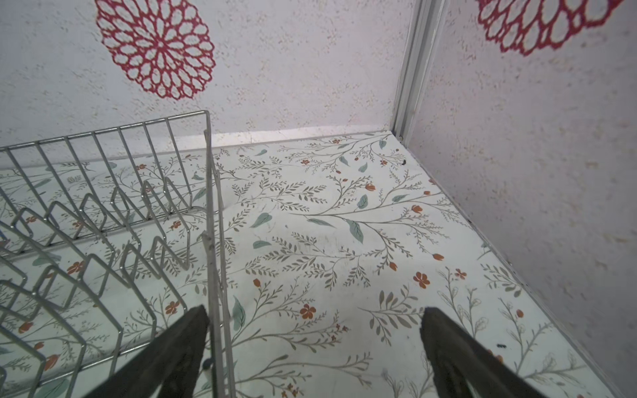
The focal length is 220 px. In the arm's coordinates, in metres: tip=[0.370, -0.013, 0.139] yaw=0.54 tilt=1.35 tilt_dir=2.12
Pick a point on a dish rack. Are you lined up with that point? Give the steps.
Dish rack: at (103, 224)
Spot straight below the gripper: (319, 395)
Error right in the picture ≈ -0.294 m
Error up in the picture ≈ 0.174 m
Picture right, in the arm's axes = (cos(yaw), sin(yaw)) = (cos(0.54), sin(0.54)) = (0.858, 0.514)
Picture up, in the arm's axes = (-sin(yaw), cos(yaw)) = (-0.514, 0.858)
Move = error right × picture right + error up × picture up = -0.294 × (0.858, 0.514) + 0.174 × (-0.514, 0.858) = (-0.342, -0.002) m
Goal = tip + move = (0.370, -0.013) + (-0.342, -0.002) = (0.028, -0.015) m
Length of the move = √((-0.342)² + (-0.002)²) = 0.342 m
Lined up (within 0.02 m)? 0.342 ≥ 0.02, so no
